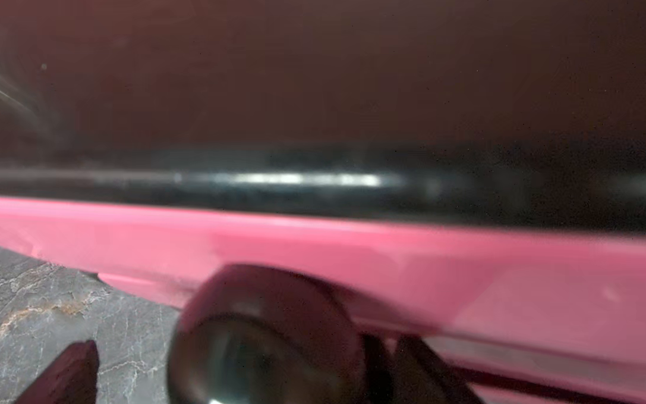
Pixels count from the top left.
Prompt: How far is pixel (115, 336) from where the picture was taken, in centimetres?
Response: 24.6 centimetres

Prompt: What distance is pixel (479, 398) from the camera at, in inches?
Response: 3.4 inches

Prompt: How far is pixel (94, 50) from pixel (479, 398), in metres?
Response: 0.089 metres

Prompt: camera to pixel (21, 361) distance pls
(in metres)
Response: 0.256 metres

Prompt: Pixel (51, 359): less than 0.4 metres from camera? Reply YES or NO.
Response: YES

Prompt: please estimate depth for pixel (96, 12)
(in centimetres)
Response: 6.2 centimetres

